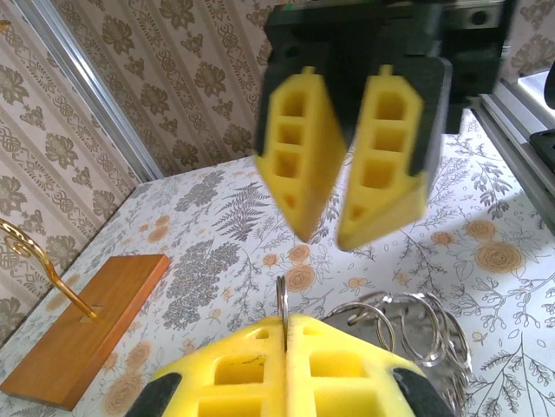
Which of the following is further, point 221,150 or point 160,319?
point 221,150

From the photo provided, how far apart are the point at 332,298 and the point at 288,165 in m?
0.243

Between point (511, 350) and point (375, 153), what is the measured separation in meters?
0.235

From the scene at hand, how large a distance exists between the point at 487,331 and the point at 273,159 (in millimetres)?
247

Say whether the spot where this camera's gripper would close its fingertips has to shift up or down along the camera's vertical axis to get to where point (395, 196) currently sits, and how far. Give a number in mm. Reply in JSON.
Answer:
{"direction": "up", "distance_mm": 38}

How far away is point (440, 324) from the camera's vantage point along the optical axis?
0.901 feet

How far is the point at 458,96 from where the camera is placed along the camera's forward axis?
0.147 metres

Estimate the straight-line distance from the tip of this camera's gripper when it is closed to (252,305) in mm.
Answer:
299

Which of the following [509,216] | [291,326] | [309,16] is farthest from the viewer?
[509,216]

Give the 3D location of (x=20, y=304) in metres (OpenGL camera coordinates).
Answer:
(-0.416, -0.152, -0.534)

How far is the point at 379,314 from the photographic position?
28.6 cm

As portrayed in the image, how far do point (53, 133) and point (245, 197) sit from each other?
0.400m

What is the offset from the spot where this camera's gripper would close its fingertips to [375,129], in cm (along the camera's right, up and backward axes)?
(3.1, 6.2, -2.3)

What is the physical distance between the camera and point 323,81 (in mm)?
134

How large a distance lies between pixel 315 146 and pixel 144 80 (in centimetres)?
68.4

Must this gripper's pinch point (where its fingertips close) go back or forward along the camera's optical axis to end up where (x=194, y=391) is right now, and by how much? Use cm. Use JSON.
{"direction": "back", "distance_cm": 3.5}

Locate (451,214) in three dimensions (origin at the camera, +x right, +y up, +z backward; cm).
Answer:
(19.5, -0.6, -38.3)

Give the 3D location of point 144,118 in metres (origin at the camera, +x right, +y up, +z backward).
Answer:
(-0.308, 0.204, -0.760)

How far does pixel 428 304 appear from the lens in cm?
29.0

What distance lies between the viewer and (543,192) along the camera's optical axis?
0.361 m

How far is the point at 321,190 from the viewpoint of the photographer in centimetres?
14.9

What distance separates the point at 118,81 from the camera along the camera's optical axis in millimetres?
712

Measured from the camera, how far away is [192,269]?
0.473m

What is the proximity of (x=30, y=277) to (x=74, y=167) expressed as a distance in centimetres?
22.7

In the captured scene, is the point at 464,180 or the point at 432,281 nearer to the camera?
the point at 432,281

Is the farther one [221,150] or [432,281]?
[221,150]

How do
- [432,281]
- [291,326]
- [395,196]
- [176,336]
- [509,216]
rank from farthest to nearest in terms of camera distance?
1. [176,336]
2. [509,216]
3. [432,281]
4. [395,196]
5. [291,326]
